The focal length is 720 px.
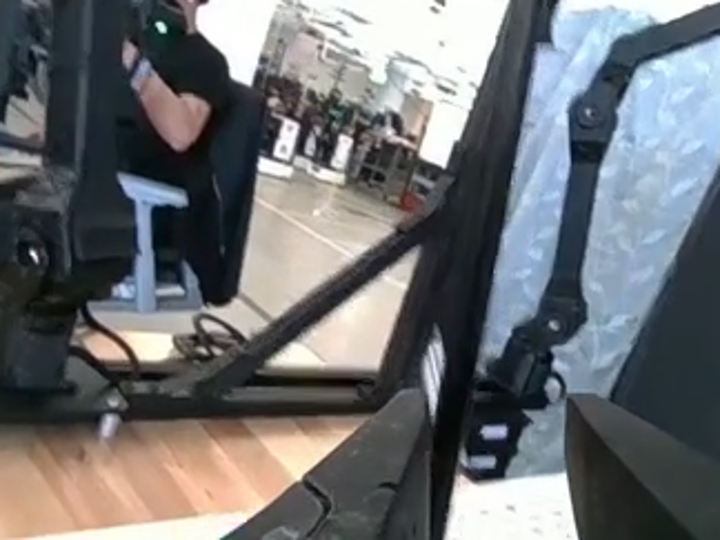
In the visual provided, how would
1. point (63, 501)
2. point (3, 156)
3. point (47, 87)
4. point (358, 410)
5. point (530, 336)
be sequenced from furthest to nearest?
point (3, 156) → point (530, 336) → point (358, 410) → point (47, 87) → point (63, 501)

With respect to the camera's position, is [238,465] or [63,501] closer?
[63,501]

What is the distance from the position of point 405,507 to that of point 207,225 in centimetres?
206.2

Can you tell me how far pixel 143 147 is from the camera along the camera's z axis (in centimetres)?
206.7

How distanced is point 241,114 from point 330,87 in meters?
2.76

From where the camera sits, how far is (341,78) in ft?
15.44

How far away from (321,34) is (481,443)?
4161 mm

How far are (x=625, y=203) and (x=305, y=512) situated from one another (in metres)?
2.47

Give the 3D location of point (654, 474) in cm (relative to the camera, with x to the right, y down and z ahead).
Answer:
(3.1, 2.2, 7.2)

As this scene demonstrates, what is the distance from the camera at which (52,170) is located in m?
0.52

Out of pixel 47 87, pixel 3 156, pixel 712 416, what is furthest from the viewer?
pixel 712 416

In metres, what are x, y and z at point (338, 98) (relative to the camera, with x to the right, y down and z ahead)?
(-0.120, -1.095, 4.722)

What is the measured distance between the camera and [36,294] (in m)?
0.52

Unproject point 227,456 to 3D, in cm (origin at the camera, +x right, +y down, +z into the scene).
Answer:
(-10.5, 15.1, 58.7)

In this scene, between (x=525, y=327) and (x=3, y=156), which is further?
(x=3, y=156)

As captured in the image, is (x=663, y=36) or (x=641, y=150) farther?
(x=641, y=150)

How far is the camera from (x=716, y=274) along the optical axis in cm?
204.8

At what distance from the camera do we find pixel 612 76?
2.784ft

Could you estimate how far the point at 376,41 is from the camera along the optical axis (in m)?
4.67

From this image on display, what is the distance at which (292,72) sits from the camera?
184.35 inches

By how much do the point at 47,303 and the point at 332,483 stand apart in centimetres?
51.0

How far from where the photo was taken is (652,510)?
0.07 metres

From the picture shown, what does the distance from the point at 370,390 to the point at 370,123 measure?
4125 millimetres
